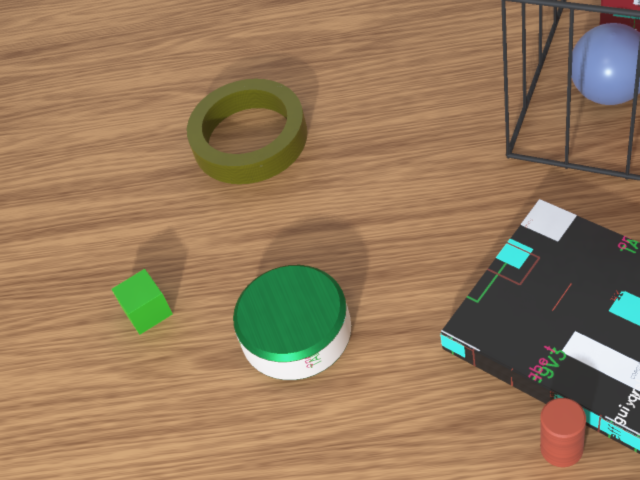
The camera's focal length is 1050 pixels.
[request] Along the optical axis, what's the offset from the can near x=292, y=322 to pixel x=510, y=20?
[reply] 203 millimetres
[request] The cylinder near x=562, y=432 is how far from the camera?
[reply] 665 millimetres
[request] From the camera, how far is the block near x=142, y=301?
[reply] 802 millimetres
